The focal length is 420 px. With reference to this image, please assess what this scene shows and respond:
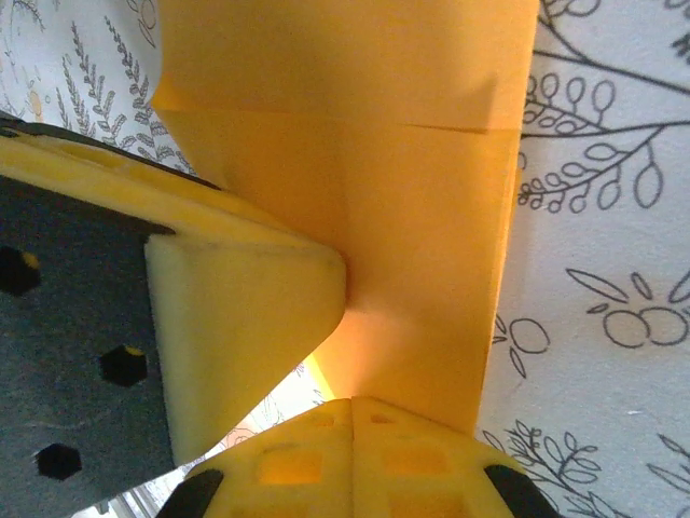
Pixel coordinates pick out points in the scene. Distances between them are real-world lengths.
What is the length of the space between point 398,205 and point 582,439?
0.045 meters

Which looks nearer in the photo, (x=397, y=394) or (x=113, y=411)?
(x=113, y=411)

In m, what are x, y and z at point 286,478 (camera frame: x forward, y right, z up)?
(0.069, -0.010, -0.036)

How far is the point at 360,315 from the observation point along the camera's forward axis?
3.26 inches

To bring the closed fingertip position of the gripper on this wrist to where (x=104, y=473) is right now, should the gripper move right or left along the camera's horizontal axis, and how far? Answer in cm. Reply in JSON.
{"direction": "left", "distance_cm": 3.6}

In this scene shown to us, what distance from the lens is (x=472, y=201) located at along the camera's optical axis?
6.2cm

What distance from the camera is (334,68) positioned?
0.072 metres

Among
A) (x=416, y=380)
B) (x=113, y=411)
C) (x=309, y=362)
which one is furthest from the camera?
(x=309, y=362)

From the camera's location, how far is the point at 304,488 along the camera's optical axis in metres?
0.059

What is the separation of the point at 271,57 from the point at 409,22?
3.2cm

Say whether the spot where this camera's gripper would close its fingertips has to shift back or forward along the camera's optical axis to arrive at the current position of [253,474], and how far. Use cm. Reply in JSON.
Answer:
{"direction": "back", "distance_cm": 3.0}

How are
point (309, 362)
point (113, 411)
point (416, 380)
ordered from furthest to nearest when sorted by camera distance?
point (309, 362) > point (416, 380) > point (113, 411)

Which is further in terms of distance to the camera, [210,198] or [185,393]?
[210,198]

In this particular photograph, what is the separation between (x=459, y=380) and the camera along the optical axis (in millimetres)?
72

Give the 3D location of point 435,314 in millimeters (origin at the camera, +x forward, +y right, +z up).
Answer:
(71, 15, -9)

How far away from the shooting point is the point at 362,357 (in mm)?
86

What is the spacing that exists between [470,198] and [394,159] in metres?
0.014

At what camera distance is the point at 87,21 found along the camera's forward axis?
136 millimetres

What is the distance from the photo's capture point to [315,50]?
74 mm

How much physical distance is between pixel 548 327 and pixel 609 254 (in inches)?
0.53

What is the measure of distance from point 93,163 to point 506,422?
0.085m

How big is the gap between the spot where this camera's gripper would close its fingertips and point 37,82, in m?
0.204

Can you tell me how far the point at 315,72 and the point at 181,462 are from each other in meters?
0.067

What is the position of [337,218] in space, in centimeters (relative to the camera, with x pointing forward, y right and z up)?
(8.0, -0.2, 0.8)

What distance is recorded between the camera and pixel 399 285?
74mm

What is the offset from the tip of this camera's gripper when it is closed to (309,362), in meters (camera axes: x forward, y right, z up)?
(0.007, -0.010, 0.011)

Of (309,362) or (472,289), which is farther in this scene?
(309,362)
